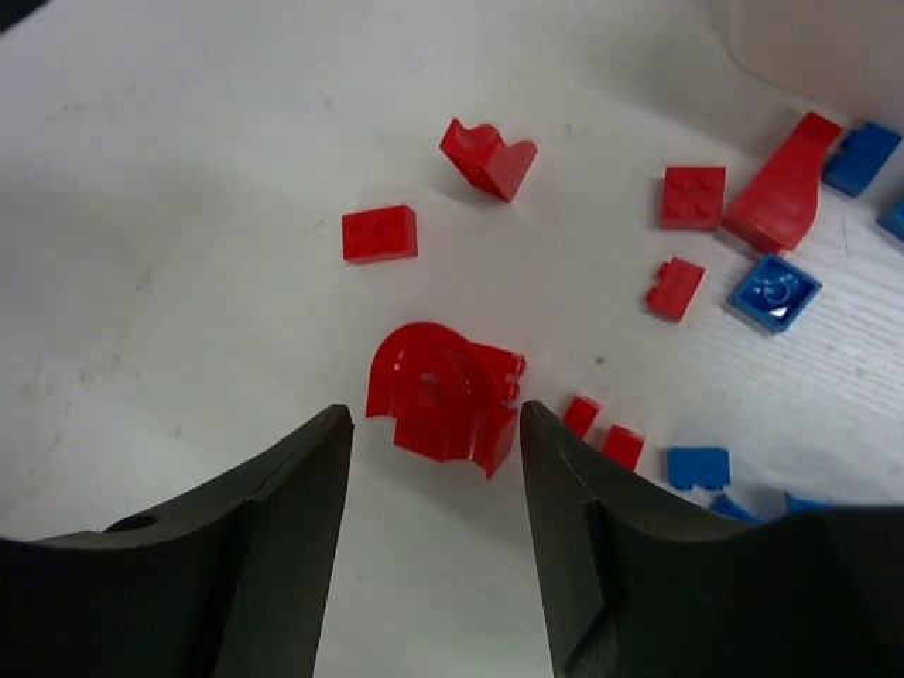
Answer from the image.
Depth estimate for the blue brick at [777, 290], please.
0.147 m

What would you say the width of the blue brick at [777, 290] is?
0.016 m

